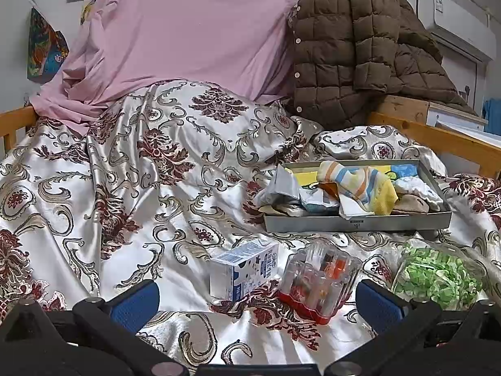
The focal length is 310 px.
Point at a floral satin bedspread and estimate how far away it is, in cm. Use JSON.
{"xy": [76, 217], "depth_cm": 38.2}
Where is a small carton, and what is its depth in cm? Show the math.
Pixel: (246, 266)
Edges: (235, 247), (252, 289)
Apparent size = sqrt((252 - 235)**2 + (289 - 247)**2) = 45 px
Physical size ~ 5.9 cm
Depth = focal length * physical size / apparent size = 310 * 5.9 / 45 = 40.6 cm
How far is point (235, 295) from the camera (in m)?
0.364
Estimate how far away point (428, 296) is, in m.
0.334
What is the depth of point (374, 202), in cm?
52.1
